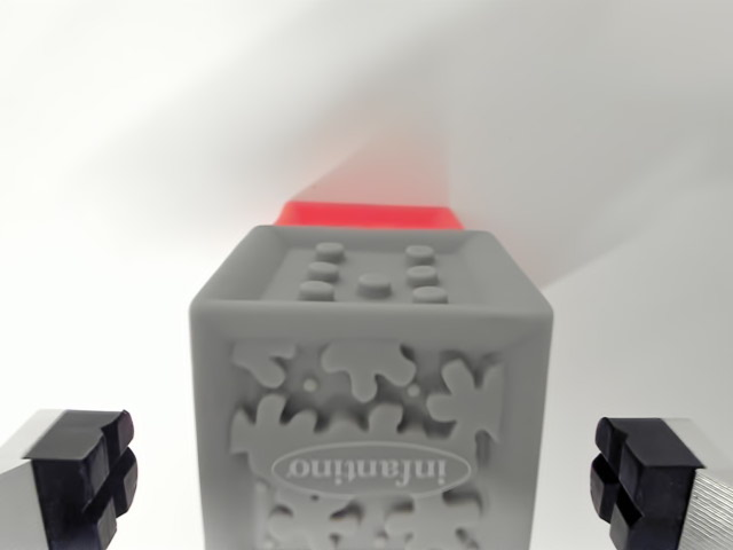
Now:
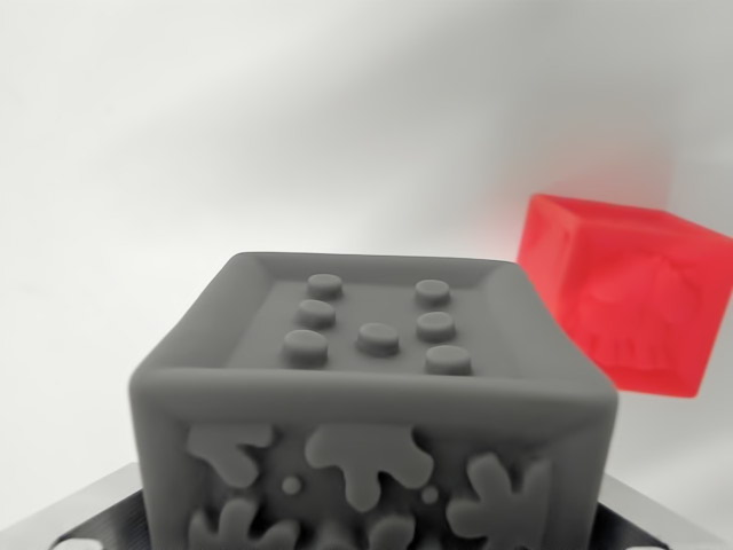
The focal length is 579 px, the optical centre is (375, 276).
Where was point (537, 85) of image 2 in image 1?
[262, 68]
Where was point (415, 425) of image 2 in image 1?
moved
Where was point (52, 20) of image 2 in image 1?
out of view
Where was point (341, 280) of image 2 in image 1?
moved
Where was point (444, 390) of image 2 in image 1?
moved
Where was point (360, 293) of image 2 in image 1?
moved
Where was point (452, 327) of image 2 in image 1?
moved
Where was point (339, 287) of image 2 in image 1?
moved
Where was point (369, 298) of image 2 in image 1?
moved
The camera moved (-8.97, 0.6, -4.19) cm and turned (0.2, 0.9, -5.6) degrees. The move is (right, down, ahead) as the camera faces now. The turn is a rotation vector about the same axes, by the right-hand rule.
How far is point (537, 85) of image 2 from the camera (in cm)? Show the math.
In image 1: (262, 68)
Lens distortion: small
Corrected for the turn = (262, 68) rotated by (-0.2, -0.9, 5.6) degrees = (273, 59)
Disparity in x = 273 - 537 = -264 px
Pixels from centre = 273 - 375 = -102 px
Depth = (focal length · move right - pixels from centre · move ahead) / disparity = (579 · (-8.97) - (-102) · (-4.19)) / (-264) = (-5193.63 - 427.38) / (-264) = -5621.01 / (-264) = 21.3 cm
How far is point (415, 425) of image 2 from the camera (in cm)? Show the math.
In image 1: it moved, so can't triangulate
Depth by eye ≈ 7.0 cm
